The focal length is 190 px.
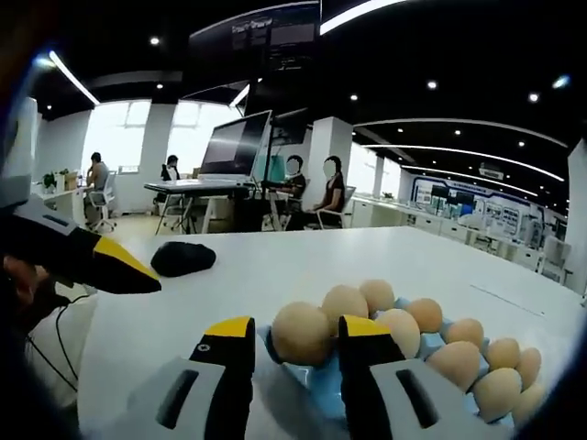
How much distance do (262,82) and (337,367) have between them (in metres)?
4.124

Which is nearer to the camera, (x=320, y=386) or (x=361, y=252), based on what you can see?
(x=320, y=386)

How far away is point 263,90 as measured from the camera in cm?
323.6

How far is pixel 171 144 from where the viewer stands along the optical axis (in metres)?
3.287

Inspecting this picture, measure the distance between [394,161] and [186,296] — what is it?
6366mm

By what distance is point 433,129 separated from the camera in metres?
3.273

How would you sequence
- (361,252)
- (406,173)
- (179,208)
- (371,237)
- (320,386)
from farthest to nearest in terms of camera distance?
(406,173) > (179,208) > (371,237) > (361,252) > (320,386)

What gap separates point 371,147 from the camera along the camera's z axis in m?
5.165

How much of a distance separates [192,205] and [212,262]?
6.039 ft

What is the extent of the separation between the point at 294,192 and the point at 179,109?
3.470 m

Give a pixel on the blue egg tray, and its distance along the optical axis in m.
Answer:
(312,390), 0.081 m

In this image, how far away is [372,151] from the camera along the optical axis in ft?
17.416

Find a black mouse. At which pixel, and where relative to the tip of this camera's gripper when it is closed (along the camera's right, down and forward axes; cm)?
[182,258], offset (-16.8, -1.3, 10.5)

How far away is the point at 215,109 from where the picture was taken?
3.549 m

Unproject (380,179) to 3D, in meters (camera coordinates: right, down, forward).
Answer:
(2.560, -1.486, 5.429)

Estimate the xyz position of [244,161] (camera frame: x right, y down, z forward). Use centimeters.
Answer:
(-16.0, -20.3, 55.7)

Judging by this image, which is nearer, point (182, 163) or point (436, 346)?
point (436, 346)

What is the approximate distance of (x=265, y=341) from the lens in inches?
4.47

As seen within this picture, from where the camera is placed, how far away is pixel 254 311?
0.190 metres
